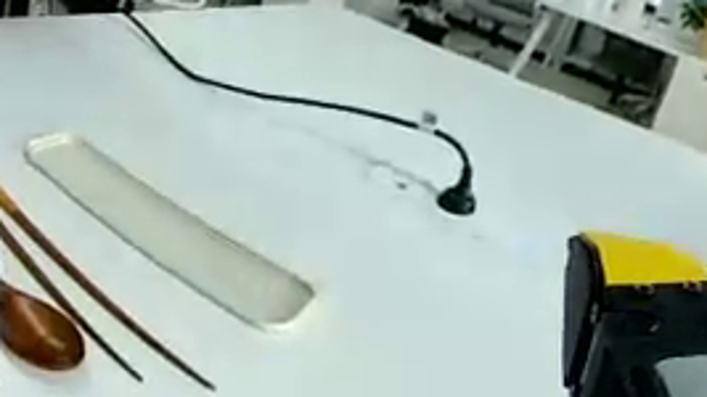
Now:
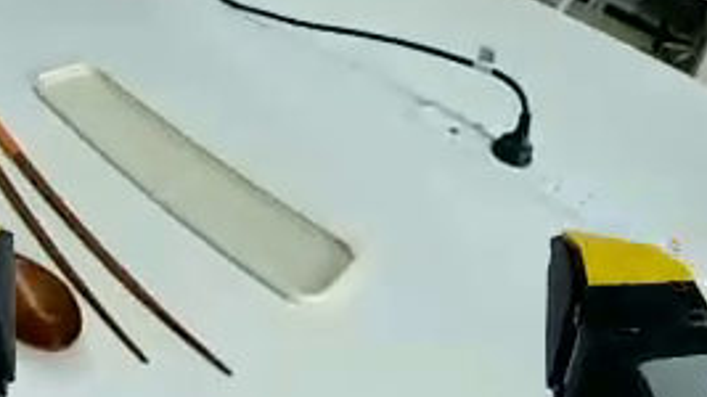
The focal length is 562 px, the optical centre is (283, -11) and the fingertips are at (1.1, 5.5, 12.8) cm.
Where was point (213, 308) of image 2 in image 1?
[193, 337]
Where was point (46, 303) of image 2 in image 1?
[52, 332]
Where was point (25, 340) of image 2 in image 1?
[26, 356]
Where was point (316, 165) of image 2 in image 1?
[277, 218]
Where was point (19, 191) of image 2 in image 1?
[19, 241]
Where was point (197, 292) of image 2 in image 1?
[178, 324]
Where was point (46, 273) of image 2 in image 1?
[49, 308]
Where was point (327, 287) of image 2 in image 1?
[292, 319]
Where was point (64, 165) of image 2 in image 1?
[57, 220]
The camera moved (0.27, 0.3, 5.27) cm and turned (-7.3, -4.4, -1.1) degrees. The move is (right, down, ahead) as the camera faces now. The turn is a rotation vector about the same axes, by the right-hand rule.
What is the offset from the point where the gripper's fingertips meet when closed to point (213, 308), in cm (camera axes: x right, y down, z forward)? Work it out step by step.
Match in image 1: (193, 337)
Lens distortion: too large to triangulate
Depth by eye ≈ 23.4 cm
Right of the camera ≈ -3.3 cm
Down from the camera ≈ 15.1 cm
Offset = (right, down, depth) - fingertips = (-3.3, 15.1, 23.4) - (1.1, 5.5, 12.8) = (-4.4, 9.6, 10.6) cm
Between the fingers? no
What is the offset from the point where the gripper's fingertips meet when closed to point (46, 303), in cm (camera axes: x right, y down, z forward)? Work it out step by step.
Match in image 1: (52, 332)
Lens distortion: too large to triangulate
Depth by eye ≈ 19.4 cm
Right of the camera ≈ -10.0 cm
Down from the camera ≈ 13.2 cm
Offset = (right, down, depth) - fingertips = (-10.0, 13.2, 19.4) - (1.1, 5.5, 12.8) = (-11.1, 7.7, 6.6) cm
Between the fingers? no
